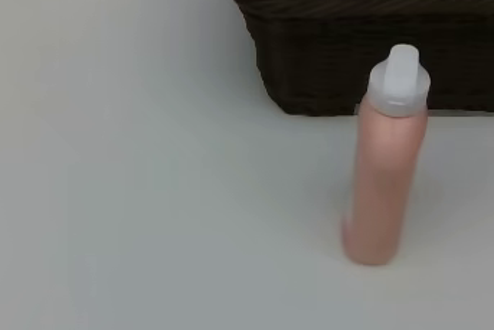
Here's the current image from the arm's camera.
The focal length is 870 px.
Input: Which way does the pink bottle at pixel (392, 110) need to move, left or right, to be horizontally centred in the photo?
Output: left
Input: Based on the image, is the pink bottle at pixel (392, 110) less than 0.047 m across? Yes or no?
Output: yes
